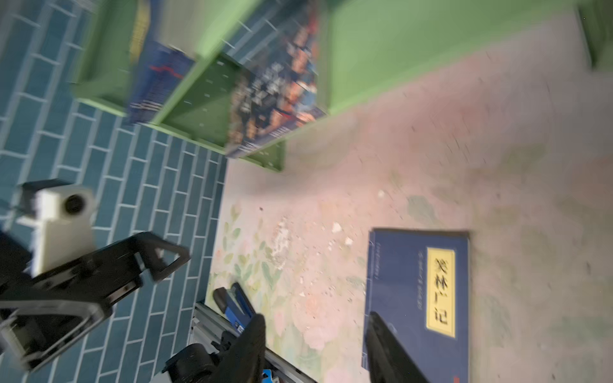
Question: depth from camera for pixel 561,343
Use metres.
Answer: Roughly 0.204 meters

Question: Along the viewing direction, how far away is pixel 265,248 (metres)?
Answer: Roughly 0.524 meters

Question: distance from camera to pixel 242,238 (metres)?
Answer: Roughly 0.604 meters

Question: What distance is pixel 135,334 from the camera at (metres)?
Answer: Roughly 0.593 meters

